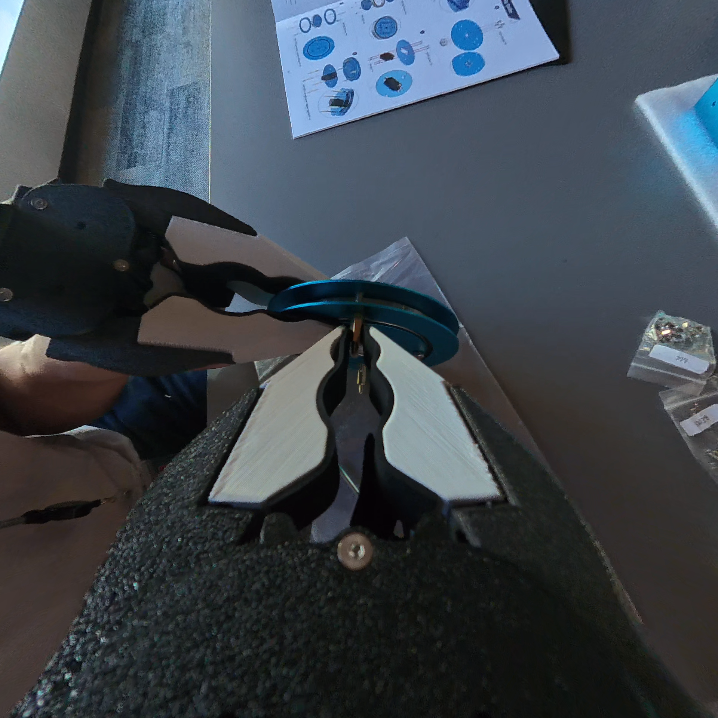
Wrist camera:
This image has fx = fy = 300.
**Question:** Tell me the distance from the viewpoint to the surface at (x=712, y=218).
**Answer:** 9.4 in

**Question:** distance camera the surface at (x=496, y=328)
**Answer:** 9.6 in

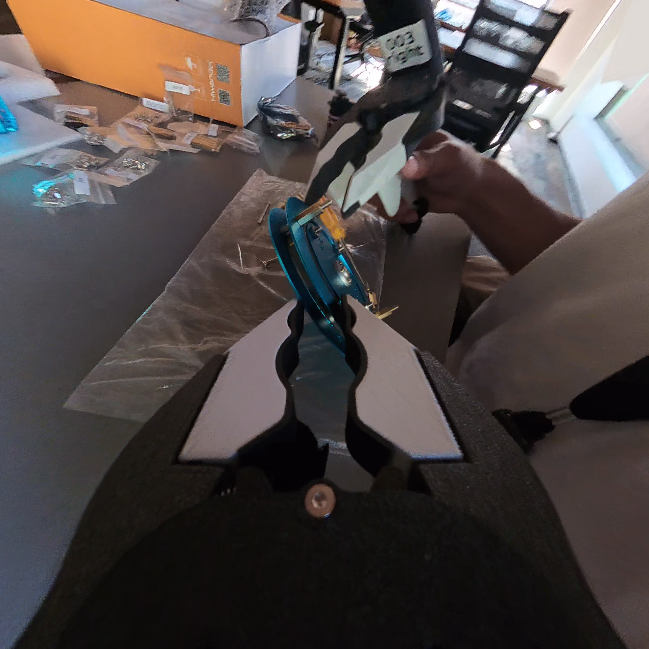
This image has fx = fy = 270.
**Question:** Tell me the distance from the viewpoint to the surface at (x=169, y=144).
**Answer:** 12.6 in

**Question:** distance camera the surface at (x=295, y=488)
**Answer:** 6.1 in

